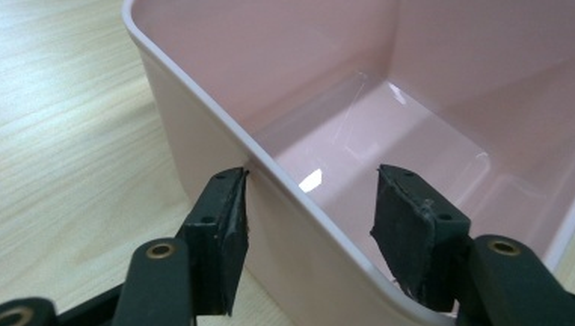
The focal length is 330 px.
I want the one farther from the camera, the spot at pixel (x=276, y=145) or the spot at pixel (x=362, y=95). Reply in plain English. Probably the spot at pixel (x=362, y=95).
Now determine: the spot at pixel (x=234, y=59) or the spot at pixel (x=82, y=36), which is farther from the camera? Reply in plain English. The more distant is the spot at pixel (x=82, y=36).
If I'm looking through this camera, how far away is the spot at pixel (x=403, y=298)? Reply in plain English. Its depth is about 2.6 inches.
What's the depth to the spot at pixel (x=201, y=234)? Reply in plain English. About 2.6 inches from the camera.
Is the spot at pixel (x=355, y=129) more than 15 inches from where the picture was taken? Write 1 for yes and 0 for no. 0
